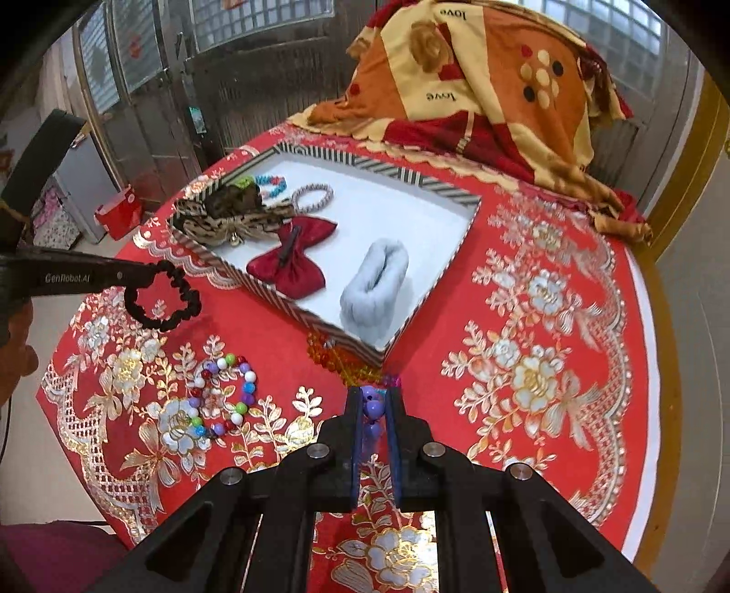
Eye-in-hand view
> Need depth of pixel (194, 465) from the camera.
Approximately 17.5 cm
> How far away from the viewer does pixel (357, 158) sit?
Approximately 33.3 cm
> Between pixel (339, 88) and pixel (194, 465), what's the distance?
Approximately 91.6 cm
